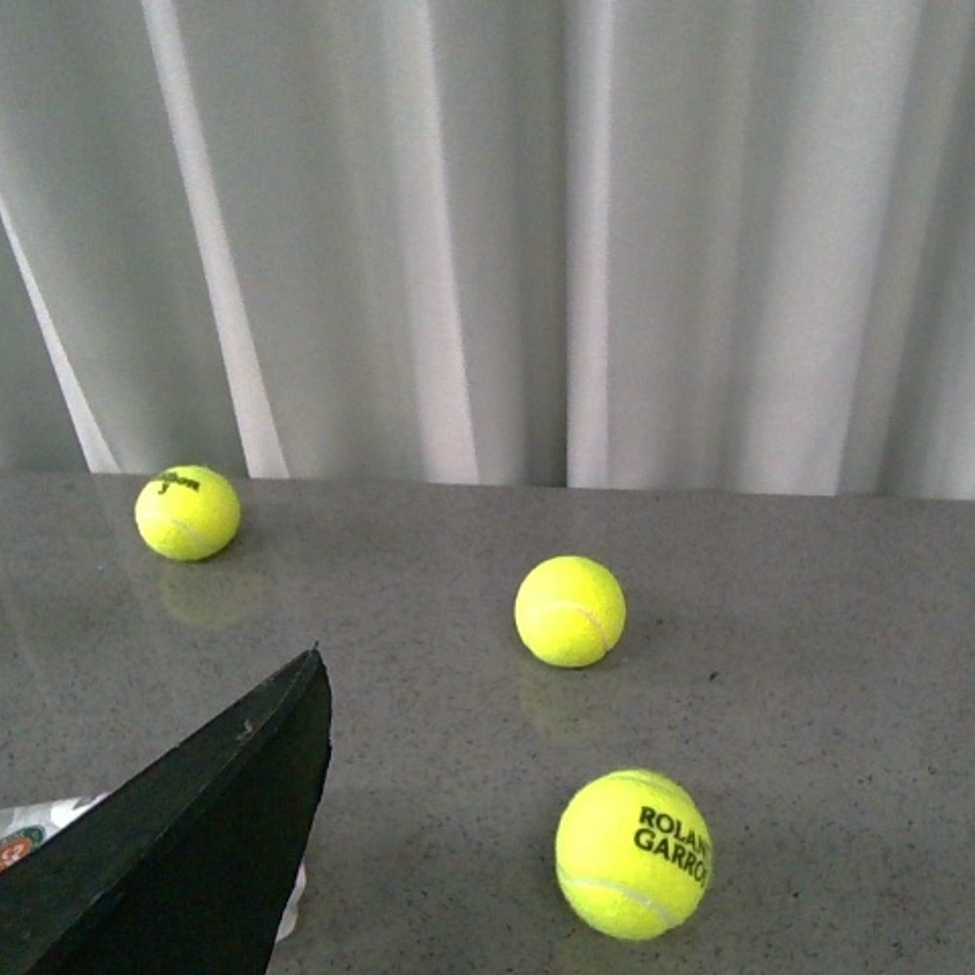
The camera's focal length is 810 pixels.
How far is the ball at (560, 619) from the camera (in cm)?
48.6
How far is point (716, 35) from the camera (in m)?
0.539
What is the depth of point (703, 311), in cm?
64.8
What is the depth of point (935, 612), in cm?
56.2
